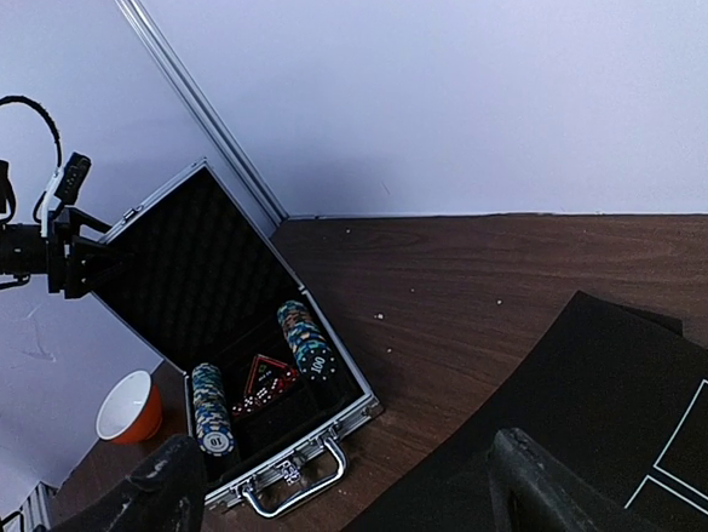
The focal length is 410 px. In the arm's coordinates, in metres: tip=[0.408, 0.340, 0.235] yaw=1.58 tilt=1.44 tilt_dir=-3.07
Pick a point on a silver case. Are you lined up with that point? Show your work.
Silver case: pixel (283, 464)
Spot straight below the gripper: below the image
Gap right in the image ~ -0.167 m
Gap up in the image ~ 0.125 m
Image right, in the arm's axes = (cos(yaw), sin(yaw)) = (cos(1.58), sin(1.58)) = (-0.009, 1.000)
Image up, in the arm's axes = (-sin(yaw), cos(yaw)) = (-1.000, -0.009)
Move = gap right * image right + gap up * image up = -0.167 * (-0.009, 1.000) + 0.125 * (-1.000, -0.009) = (-0.123, -0.168) m
New position = tip + move = (0.408, 0.340) + (-0.123, -0.168) = (0.285, 0.172) m
Distance to move = sqrt((-0.123)**2 + (-0.168)**2) = 0.208 m
Lined up (within 0.02 m)? 0.208 >= 0.02, so no
